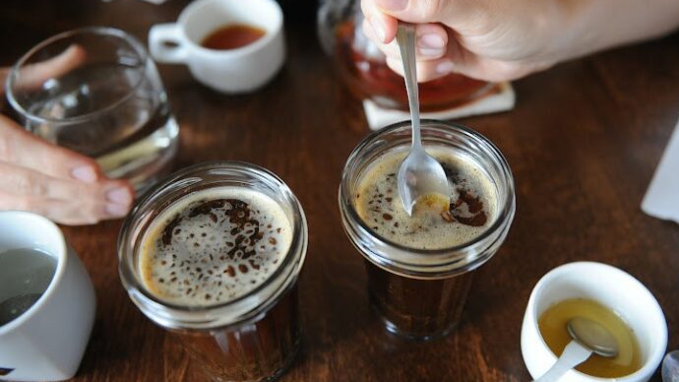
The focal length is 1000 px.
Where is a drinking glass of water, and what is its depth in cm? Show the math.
Position in the image: (98, 102)
Endpoints: (30, 51), (173, 156)
Span in the image = sqrt((173 - 30)**2 + (156 - 51)**2) = 177 px
Physical span ~ 9.1 cm
Distance = focal length * physical span / span in the image = 1000 * 9.1 / 177 = 51.4 cm
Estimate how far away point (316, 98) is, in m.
0.550
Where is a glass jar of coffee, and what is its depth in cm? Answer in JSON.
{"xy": [220, 268], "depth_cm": 41.1}
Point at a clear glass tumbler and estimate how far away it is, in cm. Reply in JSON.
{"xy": [242, 319], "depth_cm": 39.3}
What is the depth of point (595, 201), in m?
0.499
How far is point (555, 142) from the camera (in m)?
0.525
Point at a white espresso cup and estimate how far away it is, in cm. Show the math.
Position in the image: (230, 60)
Endpoints: (150, 42), (283, 39)
Span in the image = sqrt((283 - 150)**2 + (42 - 39)**2) = 133 px
Physical span ~ 7.3 cm
Distance = focal length * physical span / span in the image = 1000 * 7.3 / 133 = 54.9 cm
